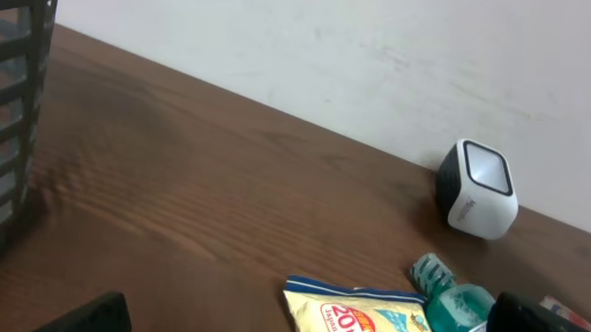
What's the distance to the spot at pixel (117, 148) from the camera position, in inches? I'd estimate 15.3 in.
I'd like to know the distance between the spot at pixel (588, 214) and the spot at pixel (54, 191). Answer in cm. Just about 79.6 cm.
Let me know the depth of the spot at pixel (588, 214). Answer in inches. About 25.4 in.
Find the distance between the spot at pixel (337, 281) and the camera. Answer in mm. Depth: 341 mm.
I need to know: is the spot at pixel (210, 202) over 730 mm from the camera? nope
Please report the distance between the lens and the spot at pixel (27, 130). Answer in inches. Maybe 8.0 in.
